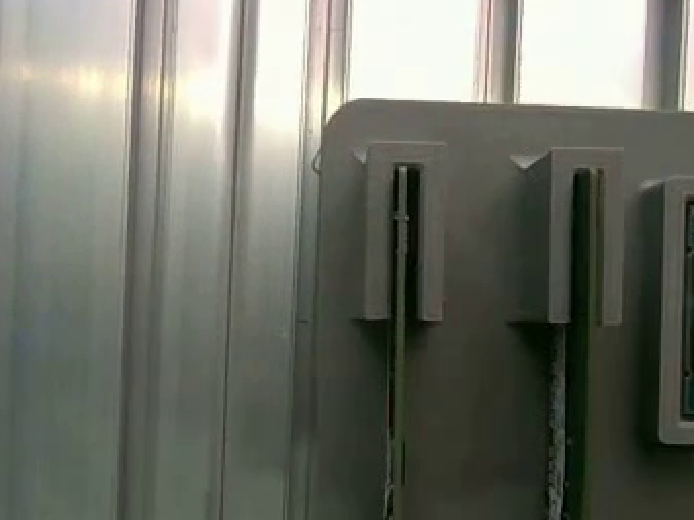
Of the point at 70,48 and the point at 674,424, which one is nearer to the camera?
the point at 674,424

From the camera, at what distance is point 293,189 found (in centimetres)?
19.0

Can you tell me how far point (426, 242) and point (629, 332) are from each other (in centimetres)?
5.6

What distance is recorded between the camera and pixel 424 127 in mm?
186

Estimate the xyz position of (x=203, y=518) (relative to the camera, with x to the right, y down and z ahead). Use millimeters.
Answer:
(-33, 60, 184)

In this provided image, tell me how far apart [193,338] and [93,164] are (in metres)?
0.05

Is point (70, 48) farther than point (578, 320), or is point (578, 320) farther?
point (70, 48)

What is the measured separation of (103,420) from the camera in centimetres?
18.5

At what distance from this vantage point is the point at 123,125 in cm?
19.0

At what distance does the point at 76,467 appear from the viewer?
18.3cm

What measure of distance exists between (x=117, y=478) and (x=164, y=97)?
0.09 metres

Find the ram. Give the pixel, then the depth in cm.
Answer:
(396, 390), 16.3 cm

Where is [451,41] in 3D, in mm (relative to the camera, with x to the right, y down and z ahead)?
(24, -51, 193)

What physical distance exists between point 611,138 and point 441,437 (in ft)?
0.26

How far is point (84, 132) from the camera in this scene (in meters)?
0.19

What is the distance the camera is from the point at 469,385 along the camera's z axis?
7.10 inches

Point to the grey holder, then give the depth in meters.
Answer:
(488, 451), 0.179 meters

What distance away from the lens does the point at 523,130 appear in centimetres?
18.6
